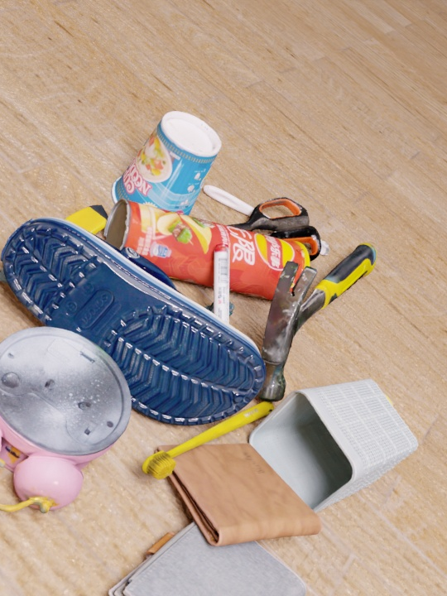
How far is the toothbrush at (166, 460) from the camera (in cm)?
65.7
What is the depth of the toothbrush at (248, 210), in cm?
94.6
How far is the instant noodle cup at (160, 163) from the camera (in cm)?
83.8
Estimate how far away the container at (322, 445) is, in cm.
68.7
